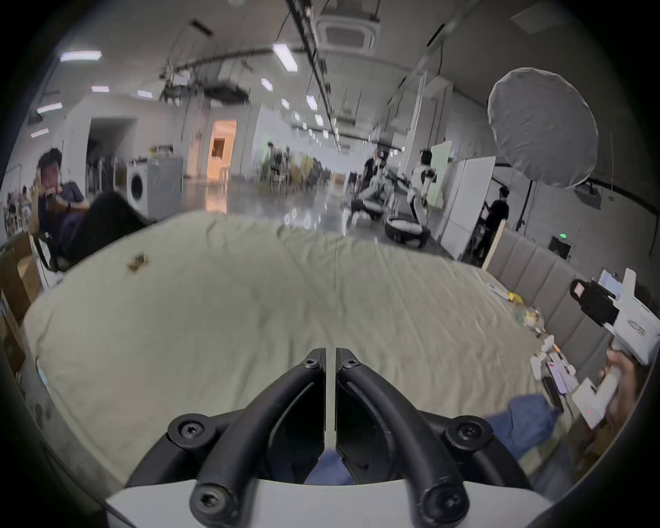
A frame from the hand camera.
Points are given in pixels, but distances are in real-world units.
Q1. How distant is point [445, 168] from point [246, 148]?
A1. About 6.2 meters, straight-line.

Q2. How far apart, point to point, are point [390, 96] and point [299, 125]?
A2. Straight line: 3.6 meters.

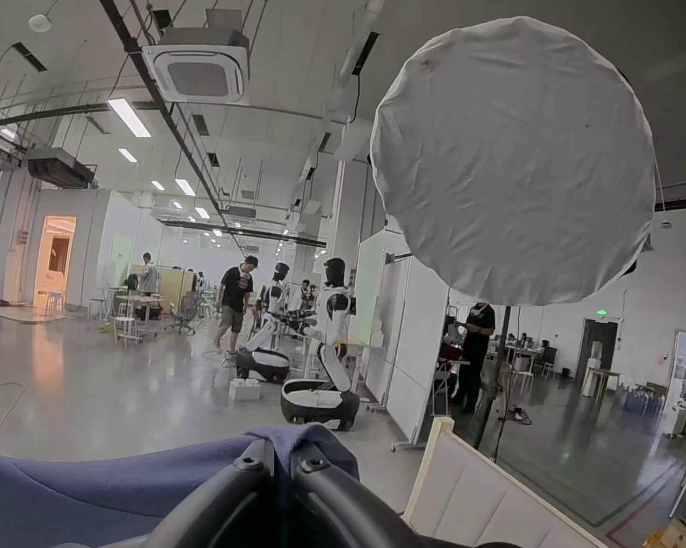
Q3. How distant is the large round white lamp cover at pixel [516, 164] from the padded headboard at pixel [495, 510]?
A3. About 0.8 meters, straight-line.

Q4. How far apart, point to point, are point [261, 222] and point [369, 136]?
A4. Straight line: 3.9 meters.

